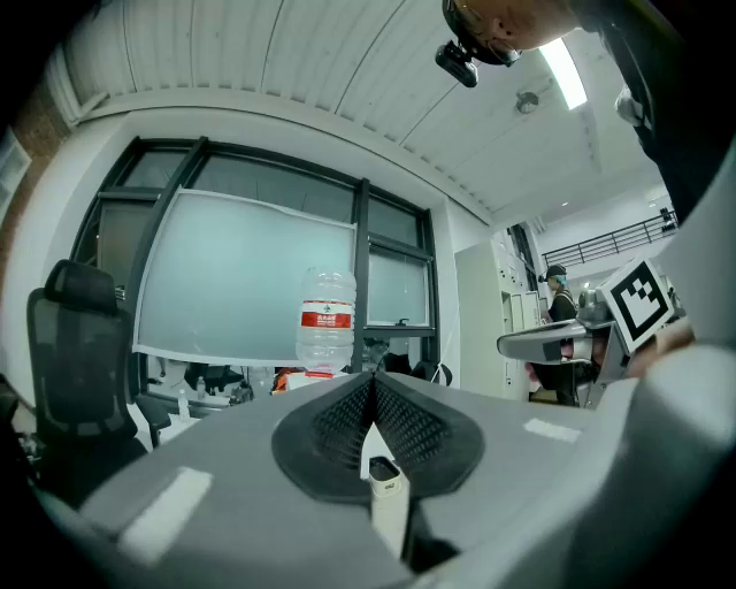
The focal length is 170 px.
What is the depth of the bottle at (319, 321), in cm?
66.0
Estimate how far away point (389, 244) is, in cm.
155.2
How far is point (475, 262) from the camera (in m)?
1.43
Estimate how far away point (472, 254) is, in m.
1.47
